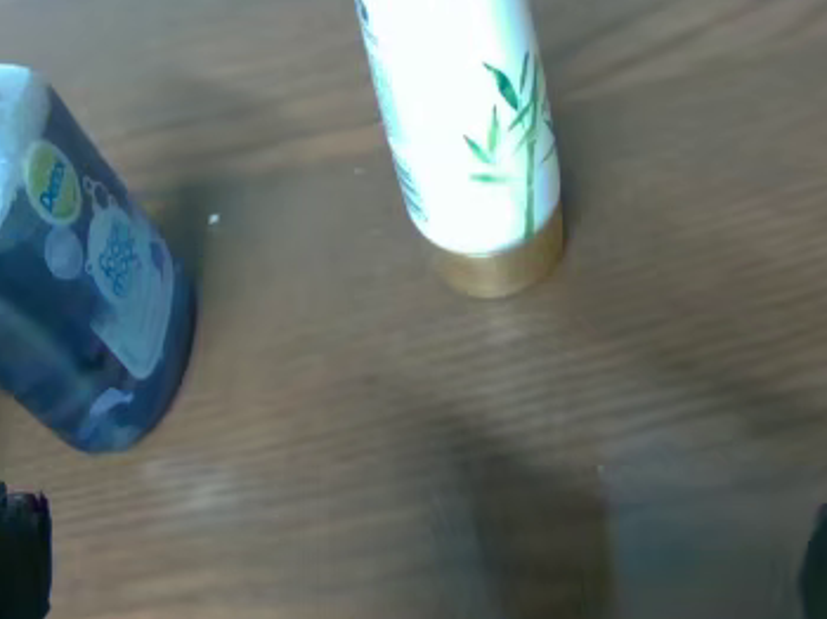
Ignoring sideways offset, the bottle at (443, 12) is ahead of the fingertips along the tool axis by 11 centimeters.
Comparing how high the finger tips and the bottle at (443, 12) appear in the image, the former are lower.
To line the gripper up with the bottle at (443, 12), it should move 0 centimeters to the right and 5 centimeters up.
